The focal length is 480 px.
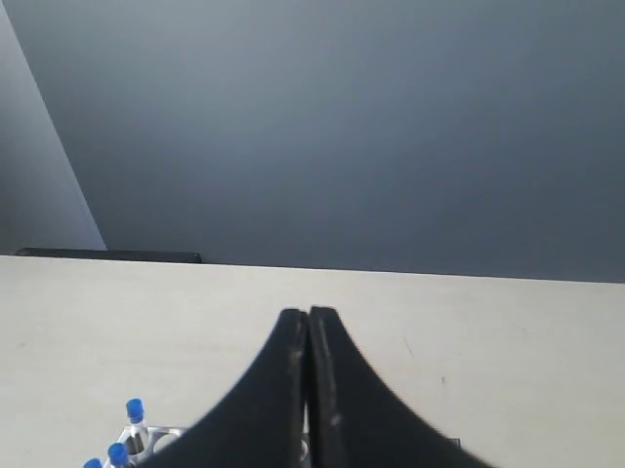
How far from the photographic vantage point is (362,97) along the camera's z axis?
0.829 meters

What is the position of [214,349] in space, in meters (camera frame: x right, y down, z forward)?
(-0.120, 0.167, 0.597)

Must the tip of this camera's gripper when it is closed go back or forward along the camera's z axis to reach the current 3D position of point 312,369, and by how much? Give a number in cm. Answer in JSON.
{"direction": "back", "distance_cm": 2.4}

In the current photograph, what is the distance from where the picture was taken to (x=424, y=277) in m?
0.663

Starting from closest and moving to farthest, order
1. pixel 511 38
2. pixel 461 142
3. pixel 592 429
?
pixel 592 429 < pixel 511 38 < pixel 461 142

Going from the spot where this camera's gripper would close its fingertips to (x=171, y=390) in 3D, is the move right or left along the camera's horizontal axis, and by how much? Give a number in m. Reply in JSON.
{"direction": "left", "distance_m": 0.158}

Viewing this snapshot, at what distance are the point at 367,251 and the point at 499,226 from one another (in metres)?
0.261

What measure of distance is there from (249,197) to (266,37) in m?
0.341

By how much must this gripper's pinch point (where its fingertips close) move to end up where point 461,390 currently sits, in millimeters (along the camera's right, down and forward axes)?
(152, 147, 371)

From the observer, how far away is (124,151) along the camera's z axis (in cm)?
108.5

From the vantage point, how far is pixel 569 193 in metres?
0.812

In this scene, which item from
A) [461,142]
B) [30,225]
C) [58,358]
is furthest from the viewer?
[30,225]

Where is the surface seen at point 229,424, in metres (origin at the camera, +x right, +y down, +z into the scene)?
(-0.012, 0.030, 0.069)

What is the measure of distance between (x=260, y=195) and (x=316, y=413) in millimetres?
935

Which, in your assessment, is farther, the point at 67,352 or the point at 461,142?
the point at 461,142

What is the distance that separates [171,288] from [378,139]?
43.3 centimetres

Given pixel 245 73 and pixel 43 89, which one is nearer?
pixel 245 73

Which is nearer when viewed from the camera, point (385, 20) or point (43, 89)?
point (385, 20)

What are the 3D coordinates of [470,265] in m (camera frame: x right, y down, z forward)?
(0.309, 0.100, 0.941)

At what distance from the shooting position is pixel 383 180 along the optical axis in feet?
2.962

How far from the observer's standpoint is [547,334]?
1.775ft

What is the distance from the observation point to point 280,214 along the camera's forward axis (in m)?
1.026

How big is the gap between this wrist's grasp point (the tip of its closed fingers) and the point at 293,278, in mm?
590

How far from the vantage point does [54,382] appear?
587mm

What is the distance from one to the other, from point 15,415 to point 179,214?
24.83 inches

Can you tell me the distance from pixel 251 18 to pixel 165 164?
39.9cm

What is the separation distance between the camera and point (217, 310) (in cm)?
66.5
